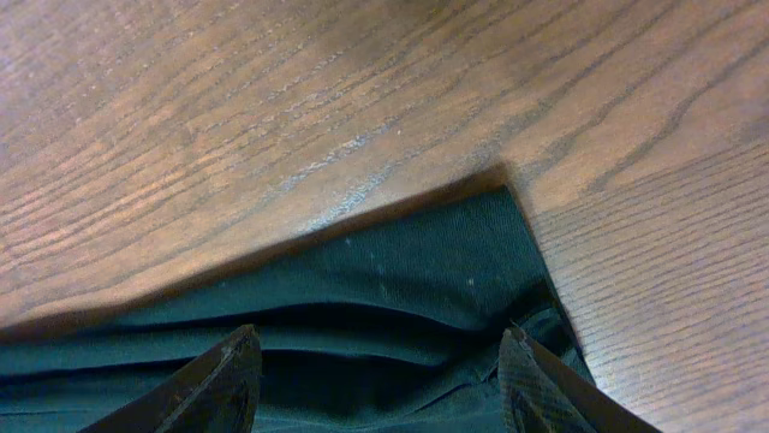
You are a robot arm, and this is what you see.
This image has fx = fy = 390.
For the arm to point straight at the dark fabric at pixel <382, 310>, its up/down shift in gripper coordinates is 6 centimeters down.
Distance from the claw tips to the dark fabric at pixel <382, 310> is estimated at 11 centimeters.
